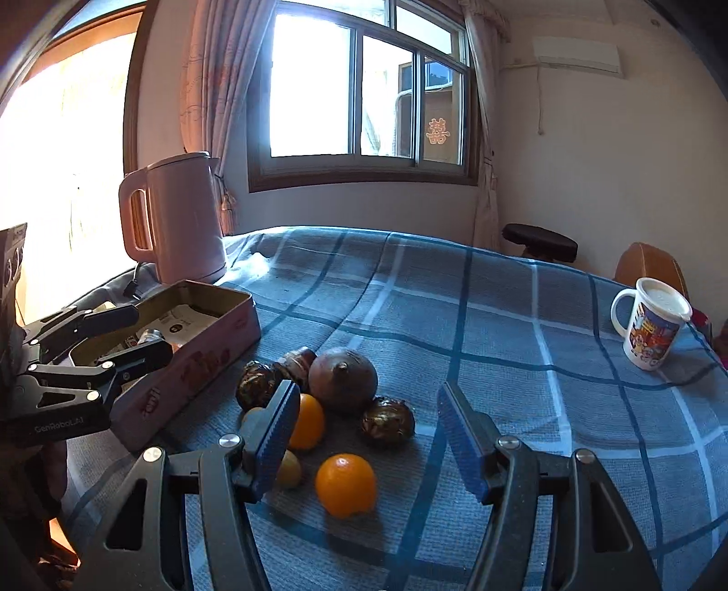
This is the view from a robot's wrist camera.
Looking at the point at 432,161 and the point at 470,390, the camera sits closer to the point at 470,390.
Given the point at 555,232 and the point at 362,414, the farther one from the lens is the point at 555,232.
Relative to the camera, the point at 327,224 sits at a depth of 1368 millimetres.
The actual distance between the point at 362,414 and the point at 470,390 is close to 100 millimetres.
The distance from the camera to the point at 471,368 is 250 millimetres.
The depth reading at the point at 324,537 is 118 millimetres.
